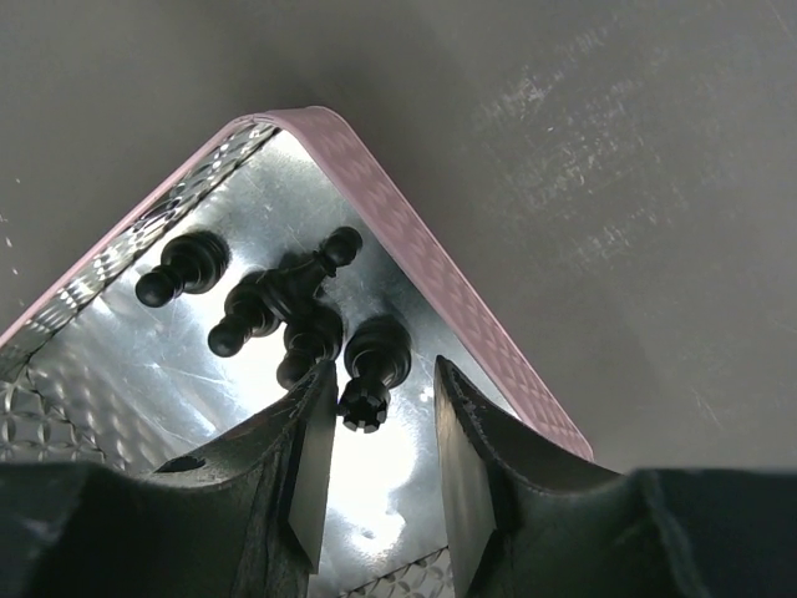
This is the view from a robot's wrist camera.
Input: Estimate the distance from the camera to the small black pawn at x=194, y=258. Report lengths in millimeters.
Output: It's 162 millimeters away.
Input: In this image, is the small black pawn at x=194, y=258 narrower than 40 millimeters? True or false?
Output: true
